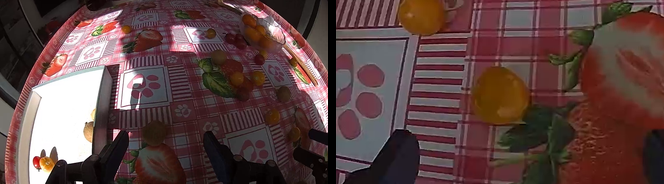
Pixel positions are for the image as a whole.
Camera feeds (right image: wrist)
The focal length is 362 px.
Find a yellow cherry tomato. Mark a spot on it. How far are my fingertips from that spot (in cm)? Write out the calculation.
Where the fingertips would meet: pixel (532, 140), depth ≈ 12.9 cm
Yellow cherry tomato: pixel (501, 96), depth ≈ 12.9 cm
Forward = object depth − fingertip depth = 12.9 − 12.9 = 0.0 cm
Right of the fingertips ≈ -1.1 cm
Down from the fingertips ≈ -1.7 cm
Distance = √(forward² + right² + down²) = √(0.0² + (-1.1)² + (-1.7)²) = 2.0 cm
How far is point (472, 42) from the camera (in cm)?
15.8
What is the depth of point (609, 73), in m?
0.14
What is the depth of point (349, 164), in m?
0.15
